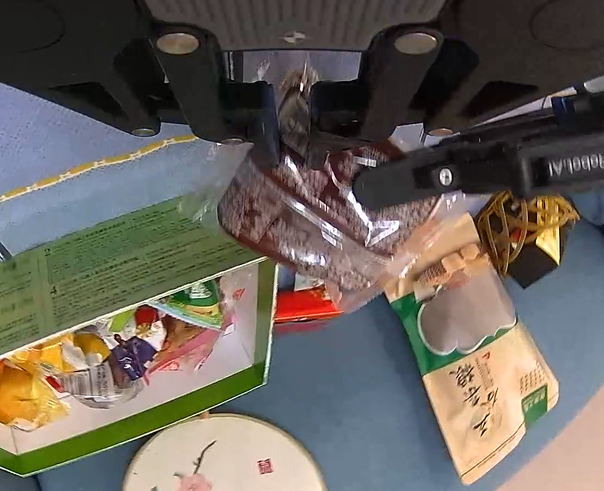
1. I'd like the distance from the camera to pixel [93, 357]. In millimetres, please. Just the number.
255
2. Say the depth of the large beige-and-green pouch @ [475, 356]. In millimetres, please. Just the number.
407
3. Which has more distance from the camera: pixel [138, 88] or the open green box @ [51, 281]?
open green box @ [51, 281]
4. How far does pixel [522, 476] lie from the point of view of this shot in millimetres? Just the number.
475
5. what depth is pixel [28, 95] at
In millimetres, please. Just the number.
145
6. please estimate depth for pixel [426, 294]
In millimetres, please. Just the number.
431
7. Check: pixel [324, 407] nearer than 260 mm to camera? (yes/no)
No
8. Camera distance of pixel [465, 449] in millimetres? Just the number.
384
